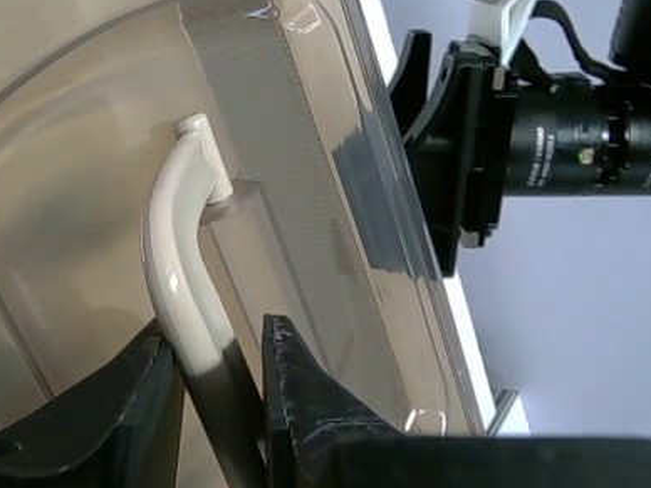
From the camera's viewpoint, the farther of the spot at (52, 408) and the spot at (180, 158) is the spot at (180, 158).
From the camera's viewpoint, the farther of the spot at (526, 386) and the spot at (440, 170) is the spot at (526, 386).
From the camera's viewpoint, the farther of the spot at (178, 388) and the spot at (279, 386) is the spot at (178, 388).
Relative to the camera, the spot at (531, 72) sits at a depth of 0.33 meters.
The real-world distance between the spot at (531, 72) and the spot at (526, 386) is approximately 0.59 meters.
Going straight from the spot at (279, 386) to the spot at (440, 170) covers 0.22 meters.
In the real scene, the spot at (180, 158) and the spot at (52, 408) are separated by 0.07 meters, point to point.
